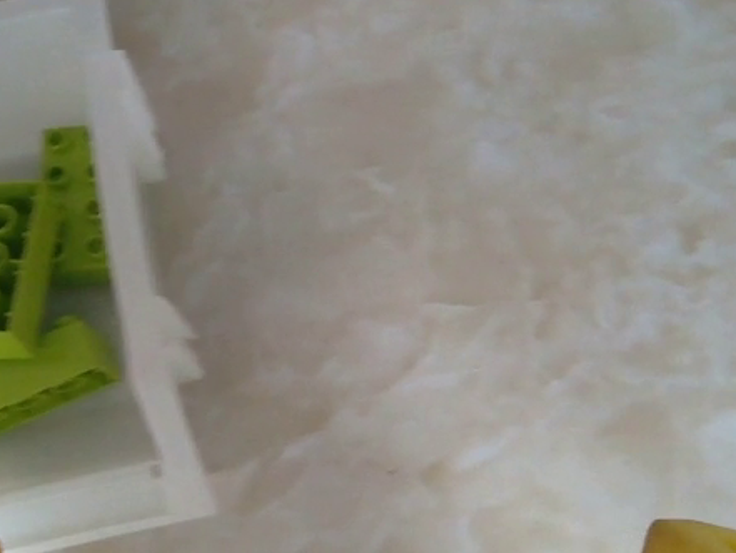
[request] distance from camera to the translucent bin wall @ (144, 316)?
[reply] 19 cm
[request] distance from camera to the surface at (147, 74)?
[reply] 30 cm
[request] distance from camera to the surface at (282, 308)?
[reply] 27 cm
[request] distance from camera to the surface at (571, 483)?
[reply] 25 cm
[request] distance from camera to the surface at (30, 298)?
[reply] 22 cm
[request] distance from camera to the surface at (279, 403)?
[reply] 26 cm
